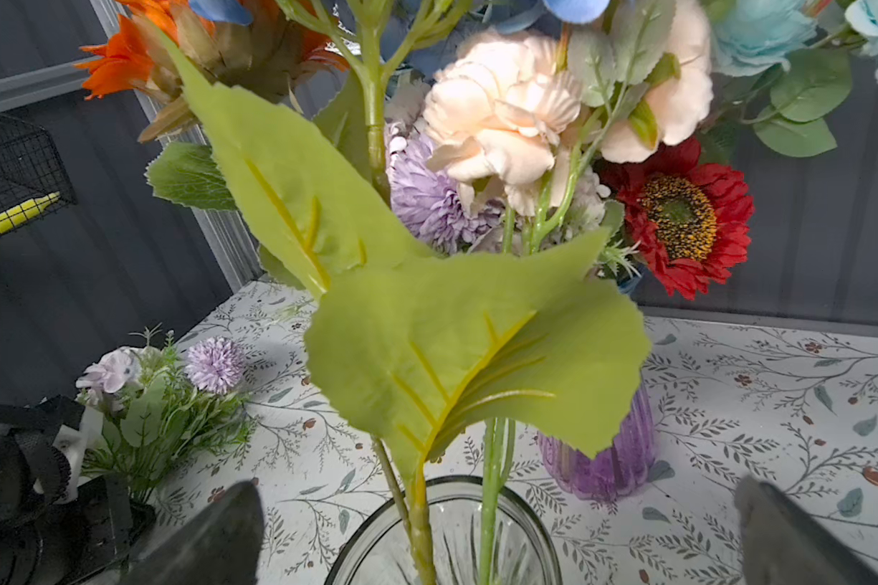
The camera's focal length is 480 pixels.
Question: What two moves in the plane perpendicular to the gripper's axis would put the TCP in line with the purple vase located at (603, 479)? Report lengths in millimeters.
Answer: 88 to the right; 271 down

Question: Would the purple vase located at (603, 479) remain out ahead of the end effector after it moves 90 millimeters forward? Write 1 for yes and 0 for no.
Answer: 1

